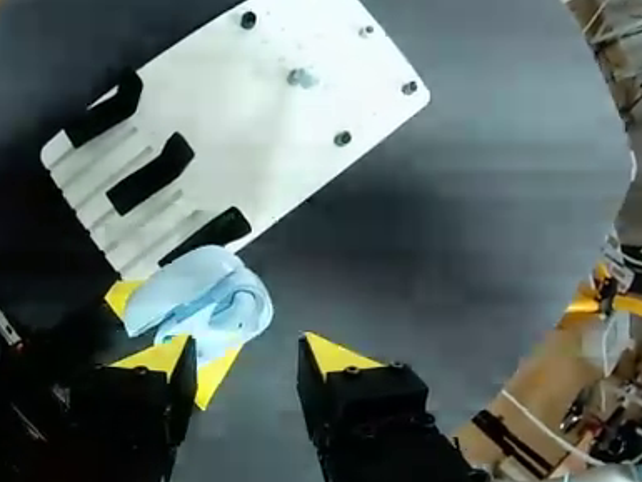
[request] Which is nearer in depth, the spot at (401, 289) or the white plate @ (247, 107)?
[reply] The white plate @ (247, 107)
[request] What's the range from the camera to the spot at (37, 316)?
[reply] 0.223 meters
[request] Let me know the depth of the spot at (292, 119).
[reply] 0.257 meters
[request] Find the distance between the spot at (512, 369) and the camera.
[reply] 0.366 meters
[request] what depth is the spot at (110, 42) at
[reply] 0.215 meters
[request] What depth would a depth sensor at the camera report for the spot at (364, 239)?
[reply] 0.289 meters
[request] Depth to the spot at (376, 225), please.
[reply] 0.291 meters
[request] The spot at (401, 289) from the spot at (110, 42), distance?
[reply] 0.324 meters
